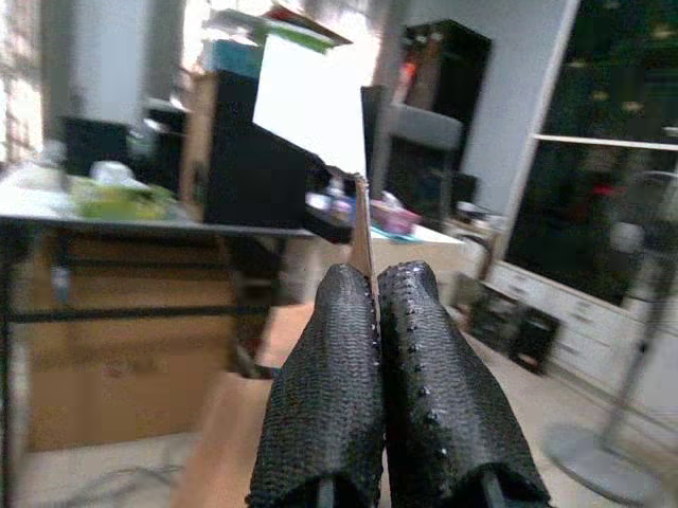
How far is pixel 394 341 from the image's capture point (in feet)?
0.23

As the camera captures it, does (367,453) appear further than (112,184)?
No

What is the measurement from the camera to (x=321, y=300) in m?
0.08

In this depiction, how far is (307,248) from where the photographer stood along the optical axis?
110.1 centimetres

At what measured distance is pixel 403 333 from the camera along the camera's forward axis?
0.230 feet

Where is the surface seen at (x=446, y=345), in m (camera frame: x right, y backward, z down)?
(0.017, -0.066, 0.015)

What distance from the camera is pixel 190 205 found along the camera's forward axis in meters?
1.01

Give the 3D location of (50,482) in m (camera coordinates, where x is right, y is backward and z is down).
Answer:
(-0.676, -0.990, 0.544)

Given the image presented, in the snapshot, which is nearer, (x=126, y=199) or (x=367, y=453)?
(x=367, y=453)

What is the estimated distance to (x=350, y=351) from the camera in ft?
0.21

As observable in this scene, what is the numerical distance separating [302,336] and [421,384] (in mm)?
23

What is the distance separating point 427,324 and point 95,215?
95.7 cm

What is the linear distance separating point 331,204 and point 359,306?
1.09 m

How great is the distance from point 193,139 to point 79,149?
0.936ft

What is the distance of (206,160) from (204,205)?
0.10 metres

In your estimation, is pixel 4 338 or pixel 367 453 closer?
pixel 367 453

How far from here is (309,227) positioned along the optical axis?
1071mm

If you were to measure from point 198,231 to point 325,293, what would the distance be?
2.979ft

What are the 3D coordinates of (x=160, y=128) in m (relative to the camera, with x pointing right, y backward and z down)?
(-0.491, -1.160, -0.329)

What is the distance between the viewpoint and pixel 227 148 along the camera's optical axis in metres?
0.92

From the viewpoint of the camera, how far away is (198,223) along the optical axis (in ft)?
3.12
